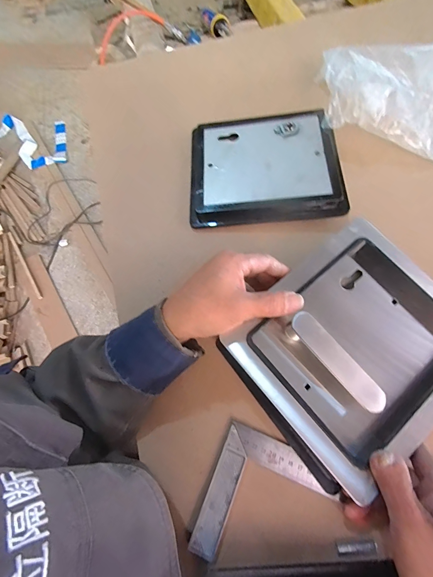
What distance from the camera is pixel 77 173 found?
78.93 inches

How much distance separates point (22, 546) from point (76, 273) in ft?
5.711

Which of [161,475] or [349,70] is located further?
[349,70]

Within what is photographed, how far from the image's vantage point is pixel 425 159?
45.5cm

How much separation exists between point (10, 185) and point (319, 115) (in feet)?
7.080

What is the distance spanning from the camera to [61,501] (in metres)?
0.178

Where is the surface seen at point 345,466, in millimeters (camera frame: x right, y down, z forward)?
(118, 162, 274)

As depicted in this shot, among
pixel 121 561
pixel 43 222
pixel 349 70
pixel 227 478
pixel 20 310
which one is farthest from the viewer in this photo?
pixel 43 222

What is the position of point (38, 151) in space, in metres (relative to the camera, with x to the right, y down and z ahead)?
(-1.236, -0.949, 2.085)

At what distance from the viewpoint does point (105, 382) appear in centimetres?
29.7

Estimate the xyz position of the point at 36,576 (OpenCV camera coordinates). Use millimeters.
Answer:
(-96, 154, 161)

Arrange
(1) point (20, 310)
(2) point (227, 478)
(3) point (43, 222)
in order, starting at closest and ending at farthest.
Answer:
(2) point (227, 478)
(1) point (20, 310)
(3) point (43, 222)

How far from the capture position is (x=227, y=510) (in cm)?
29.9

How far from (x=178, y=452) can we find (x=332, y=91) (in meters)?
0.511

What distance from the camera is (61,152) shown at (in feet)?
6.936

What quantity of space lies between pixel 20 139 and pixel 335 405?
264.2cm

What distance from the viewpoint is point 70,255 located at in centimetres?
173.2

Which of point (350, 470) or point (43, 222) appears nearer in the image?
point (350, 470)

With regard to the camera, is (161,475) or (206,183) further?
(206,183)

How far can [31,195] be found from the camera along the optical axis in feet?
6.331

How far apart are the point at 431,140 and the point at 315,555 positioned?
540mm

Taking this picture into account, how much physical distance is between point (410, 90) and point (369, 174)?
0.389ft

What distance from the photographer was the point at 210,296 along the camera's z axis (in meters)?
0.278
